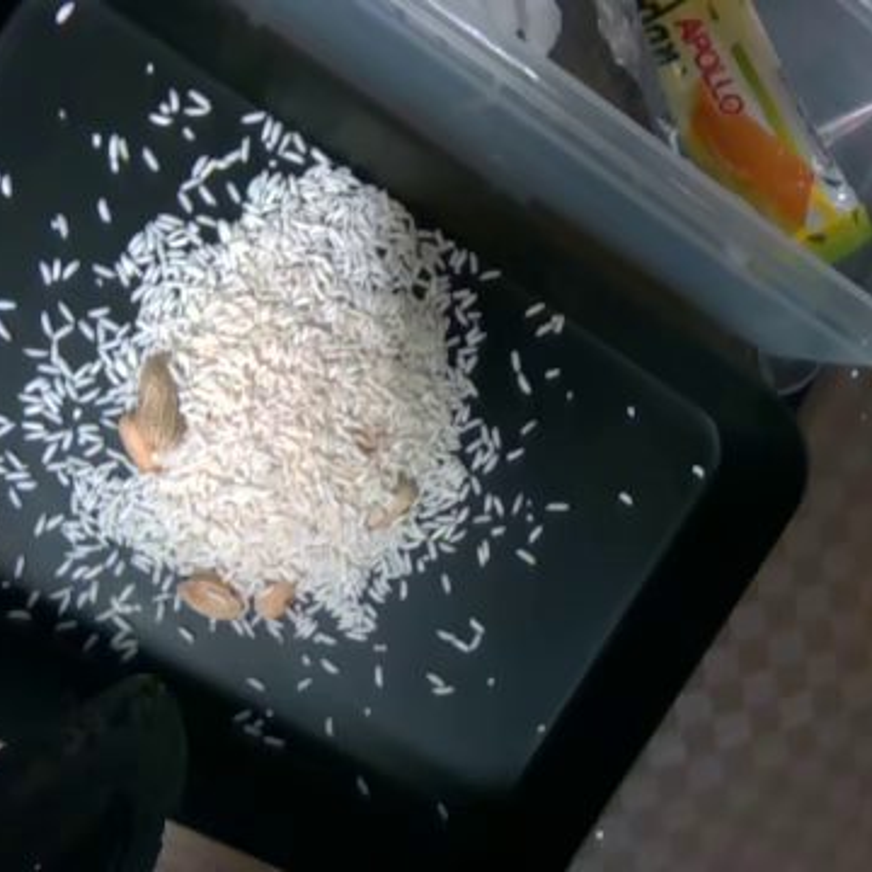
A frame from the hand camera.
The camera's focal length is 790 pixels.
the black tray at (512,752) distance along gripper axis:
122 mm
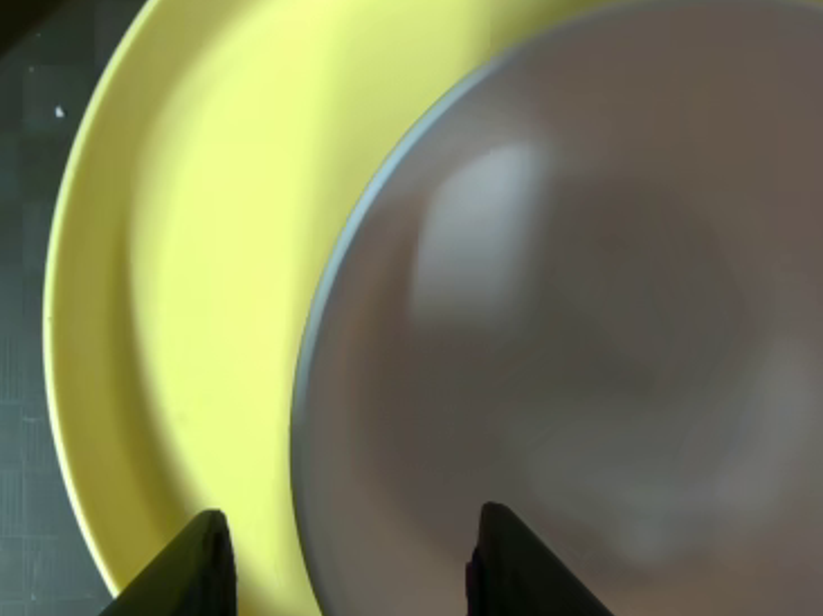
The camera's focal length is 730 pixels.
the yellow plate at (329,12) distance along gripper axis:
71 mm
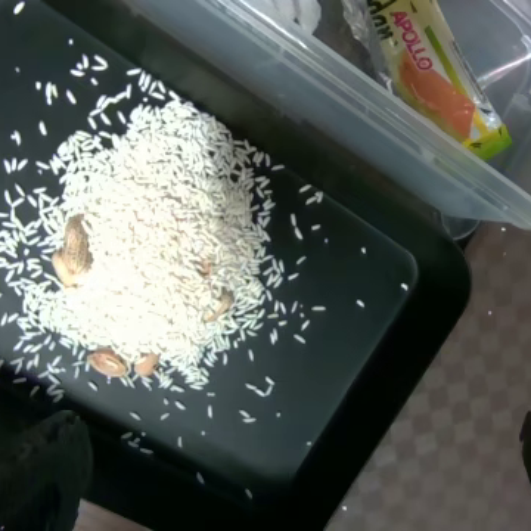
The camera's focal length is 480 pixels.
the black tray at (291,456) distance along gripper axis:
122 mm
